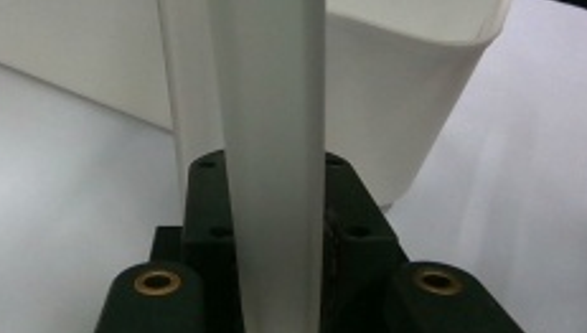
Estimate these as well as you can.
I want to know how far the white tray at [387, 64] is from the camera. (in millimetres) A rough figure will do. Its depth is about 193 millimeters.
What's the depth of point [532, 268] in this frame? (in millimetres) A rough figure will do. 250 millimeters.
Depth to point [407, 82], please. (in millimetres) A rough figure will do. I'd estimate 197 millimeters.
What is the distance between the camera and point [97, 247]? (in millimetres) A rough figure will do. Approximately 222 millimeters.
